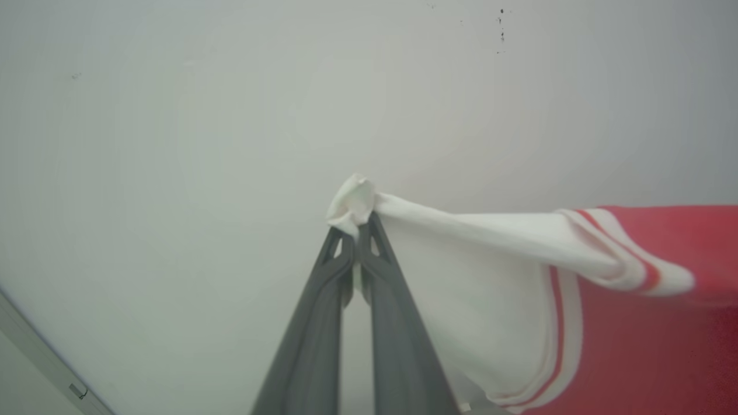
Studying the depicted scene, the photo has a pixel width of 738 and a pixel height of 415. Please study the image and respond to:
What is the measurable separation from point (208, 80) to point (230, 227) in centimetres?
19.4

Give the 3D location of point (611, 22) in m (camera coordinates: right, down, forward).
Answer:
(0.332, -0.254, 0.369)

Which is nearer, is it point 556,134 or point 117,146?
point 117,146

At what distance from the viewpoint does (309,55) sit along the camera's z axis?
0.353m

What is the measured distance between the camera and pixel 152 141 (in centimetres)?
35.8

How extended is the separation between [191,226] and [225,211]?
52 mm

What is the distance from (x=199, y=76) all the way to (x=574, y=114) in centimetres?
51.6

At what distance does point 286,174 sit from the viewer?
1.294ft

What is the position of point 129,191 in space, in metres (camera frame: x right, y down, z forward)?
(-0.318, -0.021, 0.372)

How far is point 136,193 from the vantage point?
374mm

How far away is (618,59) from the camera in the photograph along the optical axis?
0.385 m

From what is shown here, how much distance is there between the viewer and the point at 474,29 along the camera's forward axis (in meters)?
0.371

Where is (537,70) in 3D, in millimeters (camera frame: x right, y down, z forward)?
(235, -191, 390)

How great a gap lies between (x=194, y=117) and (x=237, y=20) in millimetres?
129

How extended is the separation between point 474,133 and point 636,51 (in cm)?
25.4

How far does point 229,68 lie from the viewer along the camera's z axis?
1.132 ft

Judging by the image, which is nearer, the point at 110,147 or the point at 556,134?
the point at 110,147

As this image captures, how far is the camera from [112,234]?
0.384m

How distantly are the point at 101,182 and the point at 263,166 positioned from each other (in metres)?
0.209

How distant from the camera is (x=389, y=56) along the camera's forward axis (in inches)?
14.41
